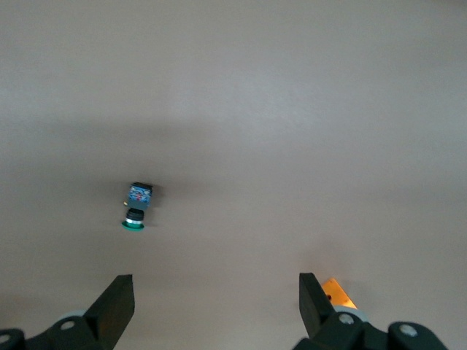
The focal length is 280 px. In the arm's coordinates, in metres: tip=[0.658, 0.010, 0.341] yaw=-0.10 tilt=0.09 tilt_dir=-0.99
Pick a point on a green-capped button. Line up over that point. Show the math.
Green-capped button: at (136, 208)
Going straight down, the gripper lands at: (216, 174)
Gap right in the image ≈ -0.135 m
Gap up in the image ≈ -0.050 m
Image right, in the arm's axes = (cos(yaw), sin(yaw)) = (cos(-0.10), sin(-0.10)) = (0.995, -0.100)
Image up, in the arm's axes = (-sin(yaw), cos(yaw)) = (0.100, 0.995)
Move = gap right × image right + gap up × image up = -0.135 × (0.995, -0.100) + (-0.050) × (0.100, 0.995) = (-0.139, -0.036) m
Goal = tip + move = (0.658, 0.010) + (-0.139, -0.036) = (0.519, -0.026) m
Length of the move = √((-0.139)² + (-0.036)²) = 0.144 m
Already lined up (within 0.02 m)? 0.144 ≥ 0.02, so no
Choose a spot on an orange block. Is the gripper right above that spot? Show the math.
Orange block: at (337, 294)
Going straight down, the gripper lands at: (216, 174)
Gap right in the image ≈ 0.219 m
Gap up in the image ≈ -0.227 m
Image right, in the arm's axes = (cos(yaw), sin(yaw)) = (cos(-0.10), sin(-0.10)) = (0.995, -0.100)
Image up, in the arm's axes = (-sin(yaw), cos(yaw)) = (0.100, 0.995)
Move = gap right × image right + gap up × image up = 0.219 × (0.995, -0.100) + (-0.227) × (0.100, 0.995) = (0.195, -0.248) m
Goal = tip + move = (0.658, 0.010) + (0.195, -0.248) = (0.853, -0.238) m
Length of the move = √(0.195² + (-0.248)²) = 0.315 m
Lined up (within 0.02 m)? 0.315 ≥ 0.02, so no
